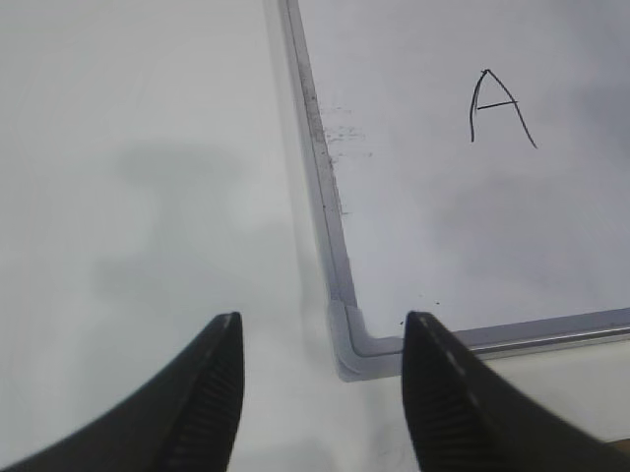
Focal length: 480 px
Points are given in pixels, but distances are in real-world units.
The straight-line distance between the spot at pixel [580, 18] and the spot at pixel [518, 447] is 19.9 inches.
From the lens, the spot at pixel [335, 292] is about 12.7 inches away.
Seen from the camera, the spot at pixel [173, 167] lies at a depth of 15.2 inches.
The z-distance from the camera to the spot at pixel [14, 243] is 13.8 inches.
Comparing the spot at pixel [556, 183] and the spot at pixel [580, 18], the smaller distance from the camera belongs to the spot at pixel [556, 183].
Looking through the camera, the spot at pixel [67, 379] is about 11.9 inches away.
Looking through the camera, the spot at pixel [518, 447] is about 2.6 inches away.
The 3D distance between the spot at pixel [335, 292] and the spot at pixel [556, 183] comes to 7.5 inches.
